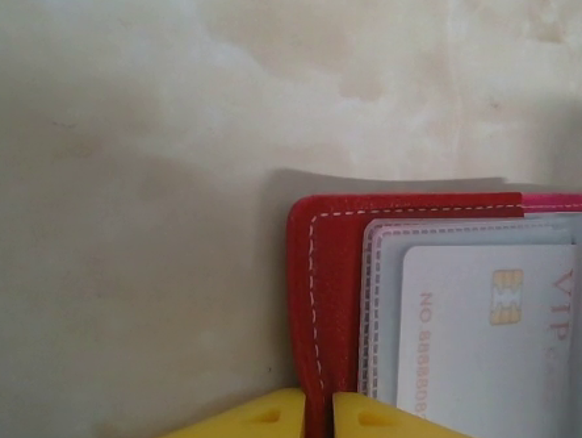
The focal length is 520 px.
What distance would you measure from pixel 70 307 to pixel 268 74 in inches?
1.86

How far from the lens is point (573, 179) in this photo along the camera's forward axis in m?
0.127

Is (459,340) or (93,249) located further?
(459,340)

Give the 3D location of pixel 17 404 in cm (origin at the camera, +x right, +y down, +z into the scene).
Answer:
(-3.8, 2.6, 7.2)

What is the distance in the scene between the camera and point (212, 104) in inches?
3.24

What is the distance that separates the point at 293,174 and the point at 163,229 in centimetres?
2.4

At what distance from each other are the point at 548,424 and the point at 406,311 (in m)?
0.052

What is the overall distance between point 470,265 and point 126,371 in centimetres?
6.4

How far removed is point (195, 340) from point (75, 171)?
32 millimetres

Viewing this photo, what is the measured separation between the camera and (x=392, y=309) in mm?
92

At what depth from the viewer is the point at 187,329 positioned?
0.272ft

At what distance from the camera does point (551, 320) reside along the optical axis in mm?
109

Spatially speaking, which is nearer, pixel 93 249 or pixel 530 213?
pixel 93 249

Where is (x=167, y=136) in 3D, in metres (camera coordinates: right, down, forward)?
(-0.019, -0.012, 0.079)

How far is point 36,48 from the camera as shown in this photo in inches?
2.77

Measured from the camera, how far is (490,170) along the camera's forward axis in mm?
113

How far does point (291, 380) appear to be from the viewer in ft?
0.303

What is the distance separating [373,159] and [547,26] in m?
0.059

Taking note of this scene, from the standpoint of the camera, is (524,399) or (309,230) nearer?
(309,230)

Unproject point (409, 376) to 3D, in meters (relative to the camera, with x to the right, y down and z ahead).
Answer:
(0.022, 0.029, 0.094)

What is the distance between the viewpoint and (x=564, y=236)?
0.366 ft
